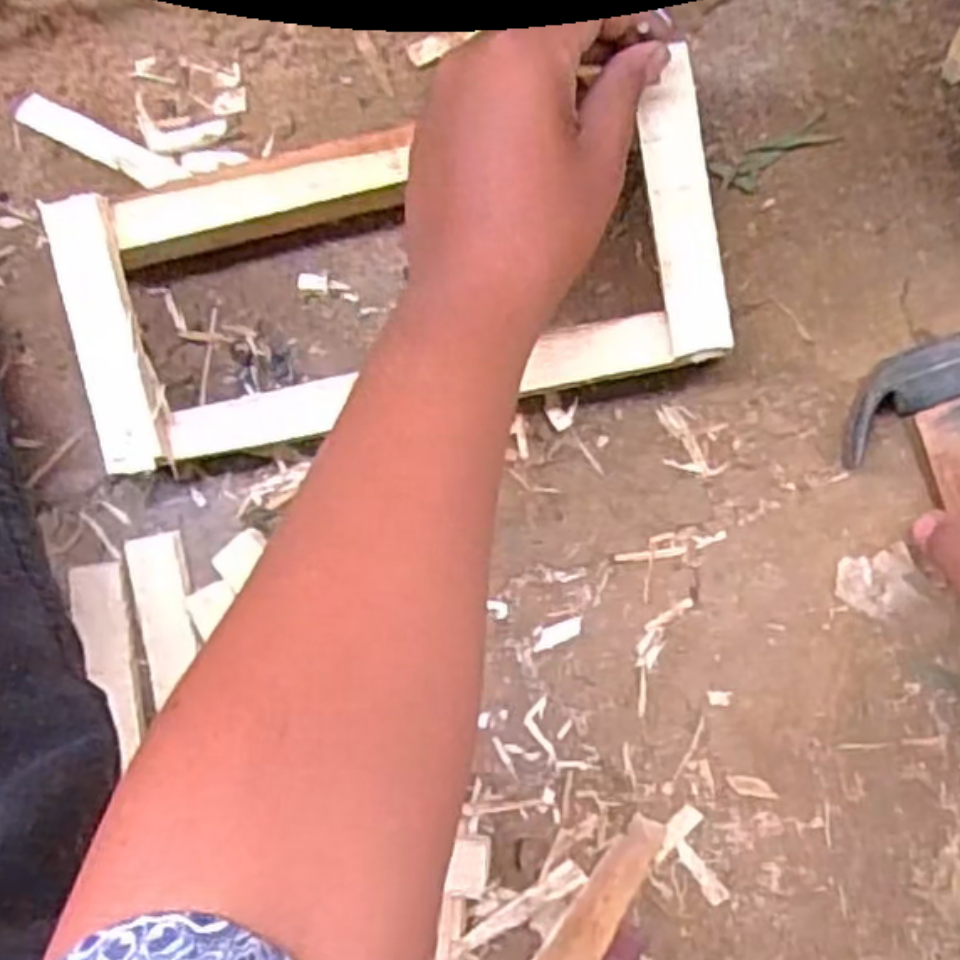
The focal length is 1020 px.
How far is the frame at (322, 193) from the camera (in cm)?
46.2
